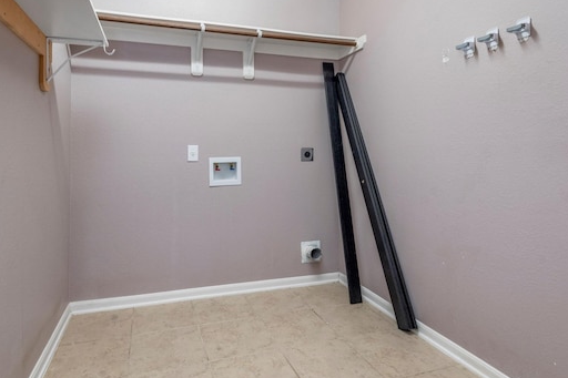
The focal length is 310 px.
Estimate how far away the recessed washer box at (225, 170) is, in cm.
229.9
